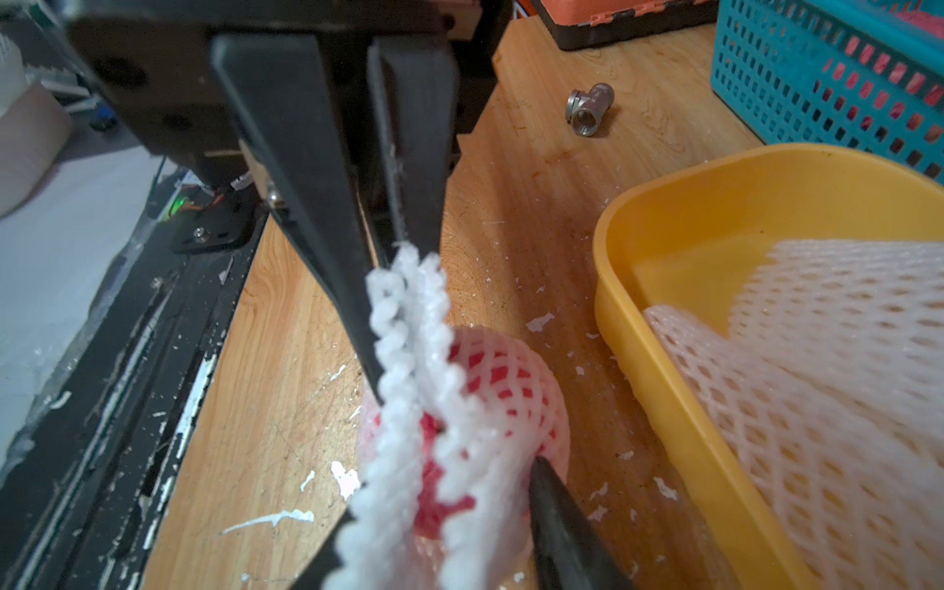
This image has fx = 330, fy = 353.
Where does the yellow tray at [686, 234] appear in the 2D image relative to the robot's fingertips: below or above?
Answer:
above
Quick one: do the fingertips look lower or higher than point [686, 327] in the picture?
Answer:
lower
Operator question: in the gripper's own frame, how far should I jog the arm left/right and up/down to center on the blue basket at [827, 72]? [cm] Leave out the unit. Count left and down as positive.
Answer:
-22.7, -10.8
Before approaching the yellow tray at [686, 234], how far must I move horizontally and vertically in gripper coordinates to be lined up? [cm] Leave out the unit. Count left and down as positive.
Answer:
-14.4, -2.1
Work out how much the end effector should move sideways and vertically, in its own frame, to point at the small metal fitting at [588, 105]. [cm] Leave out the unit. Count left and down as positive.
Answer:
-11.4, -9.2
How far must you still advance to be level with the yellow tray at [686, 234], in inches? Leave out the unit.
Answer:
5.7
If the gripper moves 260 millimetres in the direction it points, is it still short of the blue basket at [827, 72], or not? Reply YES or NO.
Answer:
NO
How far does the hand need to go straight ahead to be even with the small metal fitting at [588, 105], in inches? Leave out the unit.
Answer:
11.2
